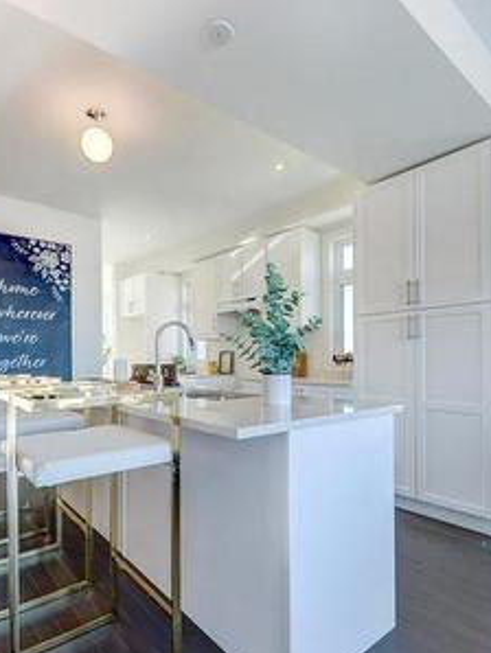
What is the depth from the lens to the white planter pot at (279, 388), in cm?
152.2
